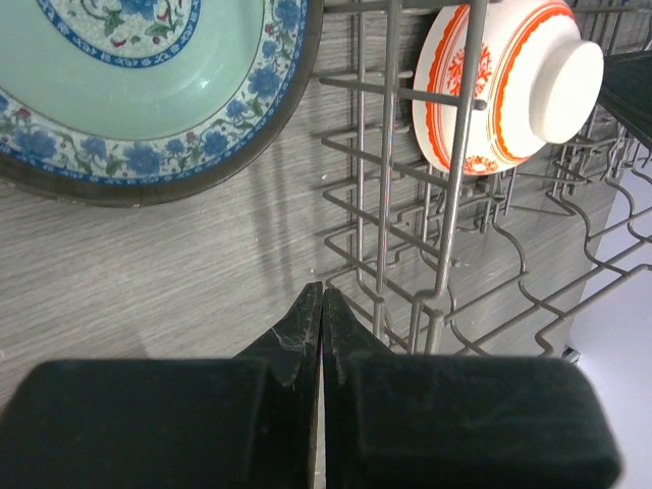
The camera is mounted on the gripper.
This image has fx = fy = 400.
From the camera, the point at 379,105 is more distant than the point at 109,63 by 8.0 cm.
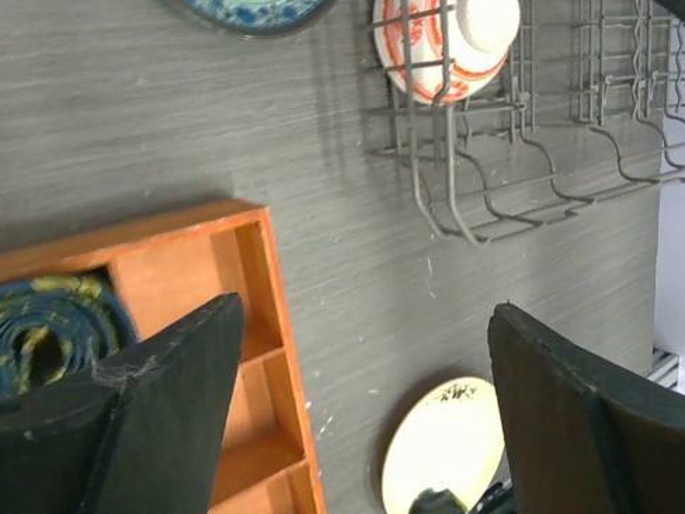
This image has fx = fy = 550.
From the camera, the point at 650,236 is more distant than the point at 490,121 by 19.3 cm.
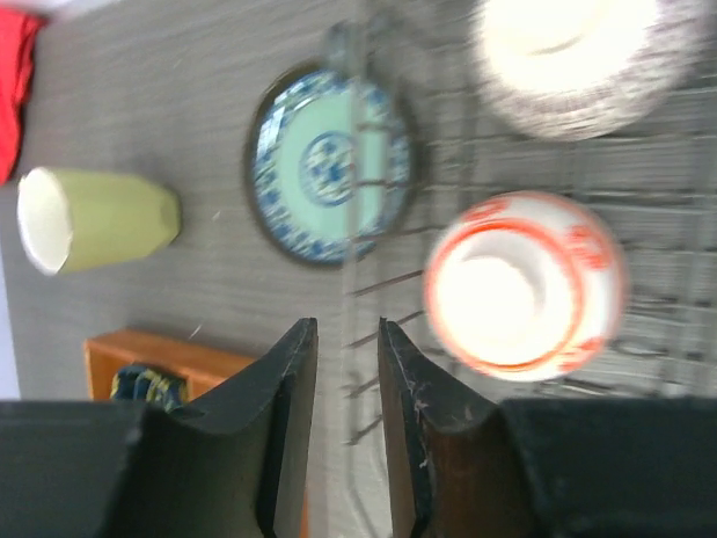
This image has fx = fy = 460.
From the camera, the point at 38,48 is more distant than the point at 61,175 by 18.5 cm.
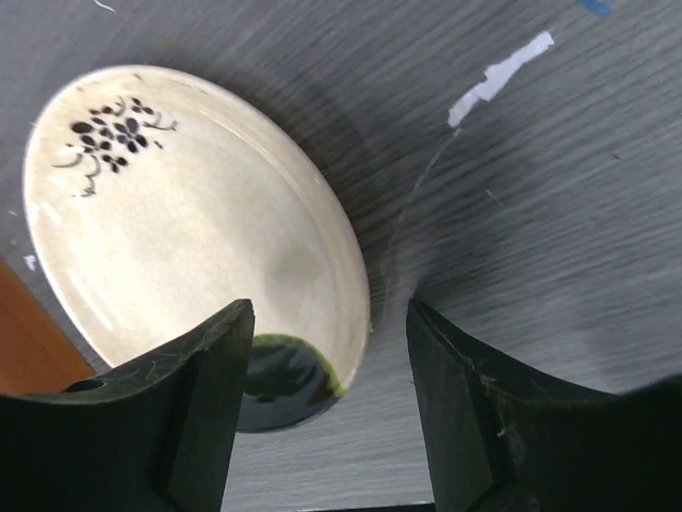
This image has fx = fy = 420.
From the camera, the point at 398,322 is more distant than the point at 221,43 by 2.2 cm.
